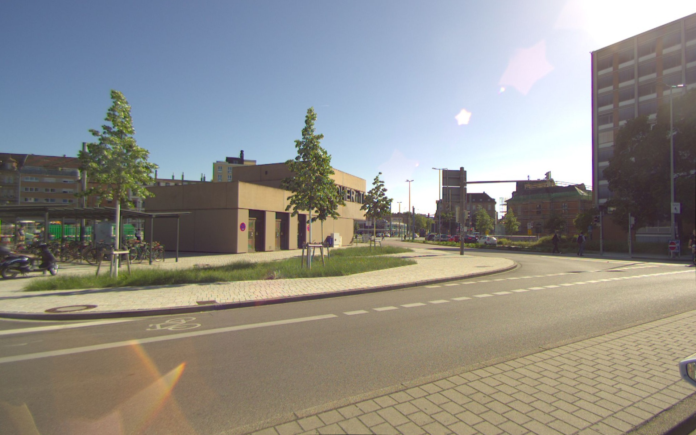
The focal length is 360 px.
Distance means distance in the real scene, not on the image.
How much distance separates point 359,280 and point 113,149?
8470 mm

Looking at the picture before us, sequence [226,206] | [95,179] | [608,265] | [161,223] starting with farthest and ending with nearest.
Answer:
[161,223] → [226,206] → [608,265] → [95,179]

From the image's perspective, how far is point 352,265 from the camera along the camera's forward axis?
1337cm

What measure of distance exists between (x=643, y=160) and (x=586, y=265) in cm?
3873

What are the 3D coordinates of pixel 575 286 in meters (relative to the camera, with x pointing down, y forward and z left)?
(1.67, 9.29, -5.86)

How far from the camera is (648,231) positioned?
55.4m

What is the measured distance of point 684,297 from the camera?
24.9 ft

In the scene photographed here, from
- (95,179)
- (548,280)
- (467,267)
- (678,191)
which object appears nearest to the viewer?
(548,280)

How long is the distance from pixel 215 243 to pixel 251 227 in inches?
102

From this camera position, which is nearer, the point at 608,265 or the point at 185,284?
the point at 185,284

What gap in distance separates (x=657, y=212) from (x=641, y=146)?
8396 millimetres

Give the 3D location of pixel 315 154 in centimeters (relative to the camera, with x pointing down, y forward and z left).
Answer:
(-243, 1367, 133)

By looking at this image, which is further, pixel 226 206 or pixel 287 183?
pixel 226 206

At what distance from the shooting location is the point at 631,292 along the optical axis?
827 centimetres

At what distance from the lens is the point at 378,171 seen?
26.5 m

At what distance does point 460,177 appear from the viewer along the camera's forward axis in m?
26.2

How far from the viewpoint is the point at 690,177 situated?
38832 millimetres

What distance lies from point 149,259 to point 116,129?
7907mm

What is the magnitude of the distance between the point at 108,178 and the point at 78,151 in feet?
3.51

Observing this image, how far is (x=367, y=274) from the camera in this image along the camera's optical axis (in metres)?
11.5

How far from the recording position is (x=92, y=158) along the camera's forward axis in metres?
11.2

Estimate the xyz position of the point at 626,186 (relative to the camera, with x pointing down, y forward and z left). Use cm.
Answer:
(-370, 4155, -3211)

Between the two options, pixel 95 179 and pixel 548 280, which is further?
pixel 95 179
